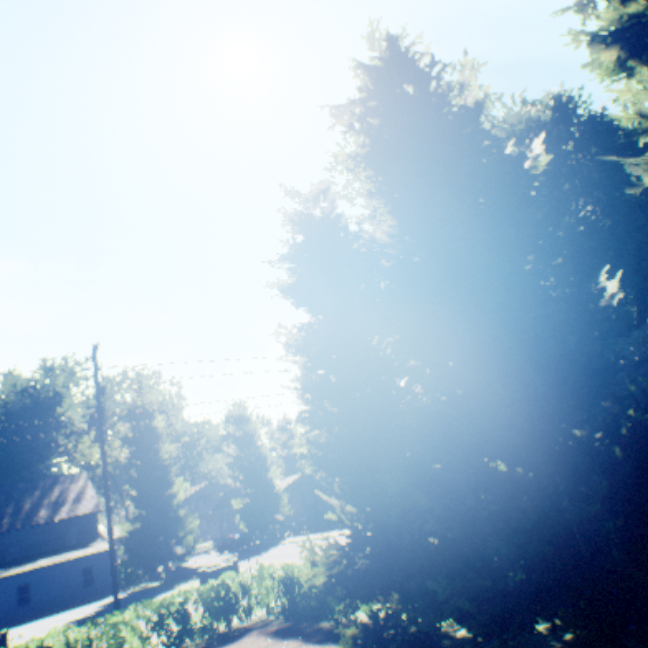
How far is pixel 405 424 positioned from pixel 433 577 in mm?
3337

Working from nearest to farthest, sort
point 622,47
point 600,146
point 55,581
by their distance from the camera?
1. point 622,47
2. point 600,146
3. point 55,581

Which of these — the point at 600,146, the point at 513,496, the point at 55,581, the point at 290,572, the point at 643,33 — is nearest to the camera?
the point at 643,33

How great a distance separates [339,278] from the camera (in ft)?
47.2

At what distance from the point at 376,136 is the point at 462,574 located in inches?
344

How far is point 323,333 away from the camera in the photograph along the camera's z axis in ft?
43.9

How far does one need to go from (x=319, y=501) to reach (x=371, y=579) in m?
52.7

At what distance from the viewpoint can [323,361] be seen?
14385mm

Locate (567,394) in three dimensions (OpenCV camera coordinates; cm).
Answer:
(438, 117, 1034)

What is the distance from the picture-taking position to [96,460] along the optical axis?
198 ft

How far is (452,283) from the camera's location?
10.5 meters

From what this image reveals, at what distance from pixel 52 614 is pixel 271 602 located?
2931 cm

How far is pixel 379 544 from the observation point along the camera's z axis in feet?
39.7

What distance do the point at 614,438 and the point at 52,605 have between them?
1883 inches

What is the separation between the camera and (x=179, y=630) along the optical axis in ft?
66.1

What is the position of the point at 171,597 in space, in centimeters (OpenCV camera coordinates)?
(-569, 976, 2032)

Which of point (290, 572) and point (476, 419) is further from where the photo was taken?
point (290, 572)

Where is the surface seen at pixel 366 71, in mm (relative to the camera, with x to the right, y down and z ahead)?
(1064, -6567, 13061)

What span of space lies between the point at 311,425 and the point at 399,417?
2181 millimetres

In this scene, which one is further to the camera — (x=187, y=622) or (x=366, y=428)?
(x=187, y=622)

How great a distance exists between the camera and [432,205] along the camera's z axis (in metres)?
11.1

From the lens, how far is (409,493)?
10.6 metres
